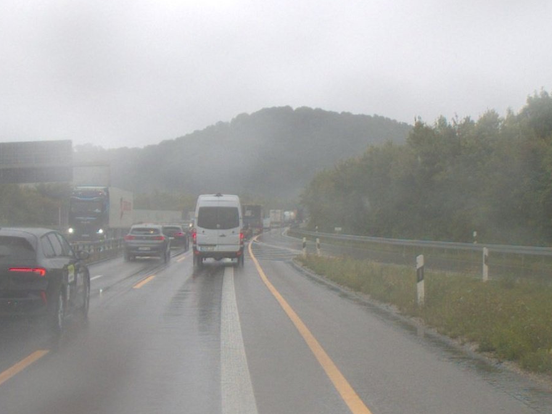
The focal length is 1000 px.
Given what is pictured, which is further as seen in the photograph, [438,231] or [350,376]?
[438,231]

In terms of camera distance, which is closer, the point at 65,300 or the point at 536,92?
the point at 65,300

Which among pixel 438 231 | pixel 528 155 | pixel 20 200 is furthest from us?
pixel 438 231

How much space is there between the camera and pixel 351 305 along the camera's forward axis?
19.3 m

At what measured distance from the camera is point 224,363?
35.7ft

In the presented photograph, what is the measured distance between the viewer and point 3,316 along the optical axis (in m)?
12.4

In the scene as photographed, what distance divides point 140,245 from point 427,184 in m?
31.8

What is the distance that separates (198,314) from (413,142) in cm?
3826

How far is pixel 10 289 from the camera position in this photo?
12413mm

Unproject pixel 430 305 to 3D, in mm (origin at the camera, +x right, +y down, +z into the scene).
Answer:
(2783, 1702, 18083)

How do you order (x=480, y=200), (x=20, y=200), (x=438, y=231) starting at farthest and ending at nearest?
(x=438, y=231), (x=480, y=200), (x=20, y=200)

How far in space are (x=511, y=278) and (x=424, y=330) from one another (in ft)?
24.5

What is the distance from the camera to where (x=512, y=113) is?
6380cm

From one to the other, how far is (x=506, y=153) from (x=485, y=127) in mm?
8625

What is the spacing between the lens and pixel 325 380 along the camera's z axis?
383 inches

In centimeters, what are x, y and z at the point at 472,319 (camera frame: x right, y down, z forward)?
(294, 162, 1511)

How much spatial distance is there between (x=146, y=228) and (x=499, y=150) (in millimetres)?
22015

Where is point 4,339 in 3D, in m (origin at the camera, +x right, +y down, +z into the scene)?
(-3.41, 1.57, 12.33)

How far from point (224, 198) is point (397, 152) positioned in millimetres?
44605

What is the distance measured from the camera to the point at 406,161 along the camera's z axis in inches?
2660

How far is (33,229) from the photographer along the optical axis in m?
12.6

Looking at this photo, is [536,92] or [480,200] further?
[536,92]

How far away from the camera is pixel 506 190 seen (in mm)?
54300
